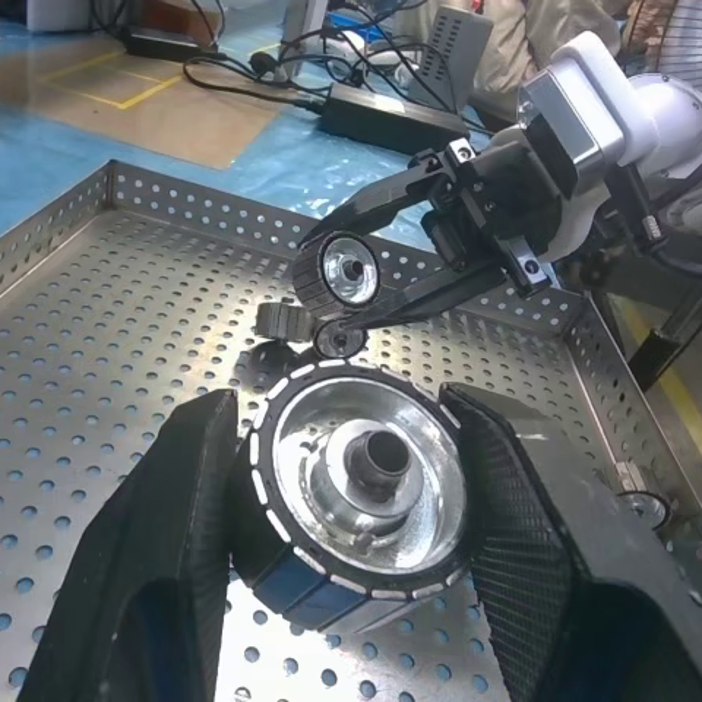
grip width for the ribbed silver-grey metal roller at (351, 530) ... 4 cm.
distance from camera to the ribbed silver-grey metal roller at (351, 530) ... 8 cm.
